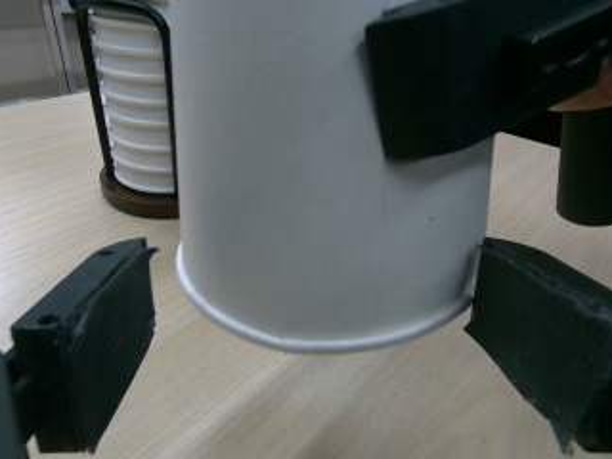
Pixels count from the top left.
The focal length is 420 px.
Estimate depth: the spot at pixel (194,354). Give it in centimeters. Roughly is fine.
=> 19cm.
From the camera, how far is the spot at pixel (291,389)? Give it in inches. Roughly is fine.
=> 7in.
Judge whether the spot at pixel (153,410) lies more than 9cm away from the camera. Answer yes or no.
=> Yes.
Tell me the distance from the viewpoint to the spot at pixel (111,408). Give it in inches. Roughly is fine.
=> 3in.
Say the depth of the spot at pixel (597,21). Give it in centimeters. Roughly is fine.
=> 7cm.
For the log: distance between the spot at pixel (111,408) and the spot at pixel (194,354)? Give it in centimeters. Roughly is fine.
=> 12cm.
